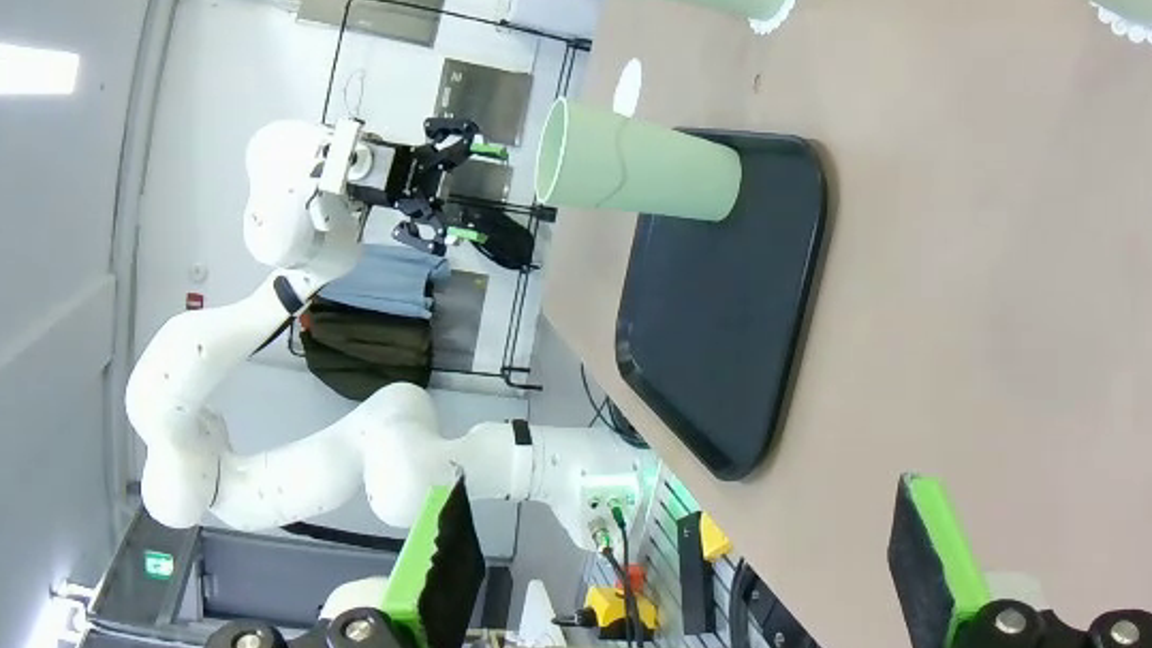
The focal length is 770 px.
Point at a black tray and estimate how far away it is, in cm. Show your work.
Position in the image: (714, 294)
Edges: (684, 441), (752, 132)
Size in pixels = √((752 - 684)² + (441 - 132)²) = 316 px
Physical size ≈ 26.5 cm
Distance = focal length × physical size / size in pixels = 770 × 26.5 / 316 = 64.6 cm
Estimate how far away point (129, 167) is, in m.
3.38
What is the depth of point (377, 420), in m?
0.97
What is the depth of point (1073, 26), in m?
0.33
